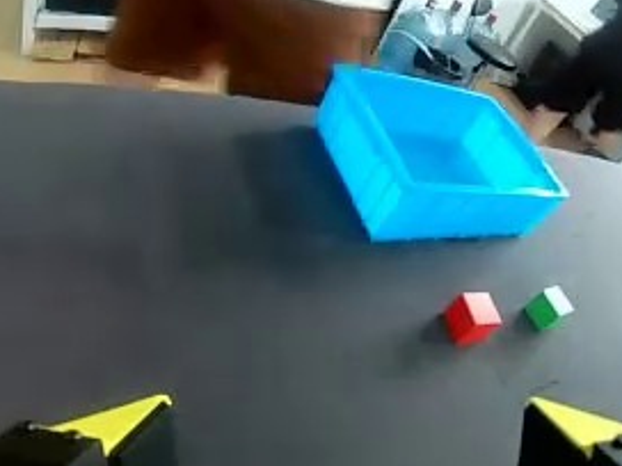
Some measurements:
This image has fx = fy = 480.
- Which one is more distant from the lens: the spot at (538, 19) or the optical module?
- not in frame
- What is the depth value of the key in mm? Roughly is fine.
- not visible
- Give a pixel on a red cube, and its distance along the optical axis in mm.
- (474, 318), 348 mm
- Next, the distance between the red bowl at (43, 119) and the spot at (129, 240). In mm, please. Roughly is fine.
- not in the image
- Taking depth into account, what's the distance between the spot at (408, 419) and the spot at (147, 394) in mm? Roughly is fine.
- 169 mm
